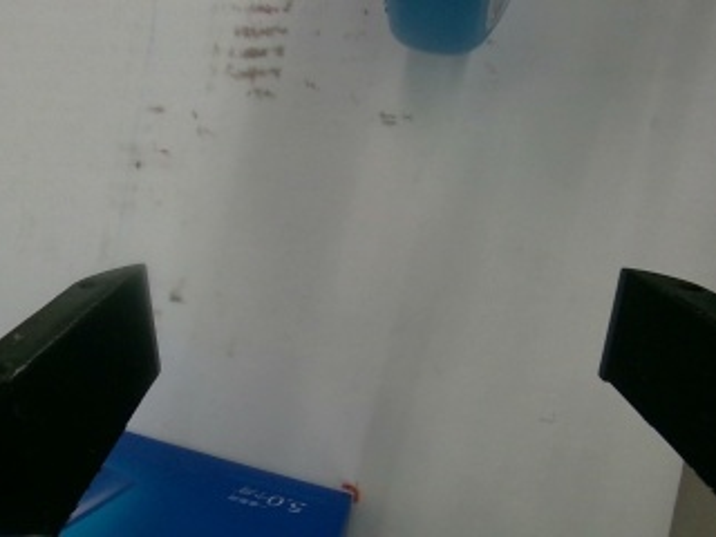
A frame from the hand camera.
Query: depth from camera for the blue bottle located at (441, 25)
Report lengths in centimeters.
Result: Around 20.9 cm.
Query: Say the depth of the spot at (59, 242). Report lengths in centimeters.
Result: It's 26.4 cm away.
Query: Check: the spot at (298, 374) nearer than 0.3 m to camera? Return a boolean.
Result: True
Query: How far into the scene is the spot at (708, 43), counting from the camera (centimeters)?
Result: I'd estimate 23.0 cm.
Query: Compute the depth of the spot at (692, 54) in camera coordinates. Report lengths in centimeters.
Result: Close to 23.1 cm.
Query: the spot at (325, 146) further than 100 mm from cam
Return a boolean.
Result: True
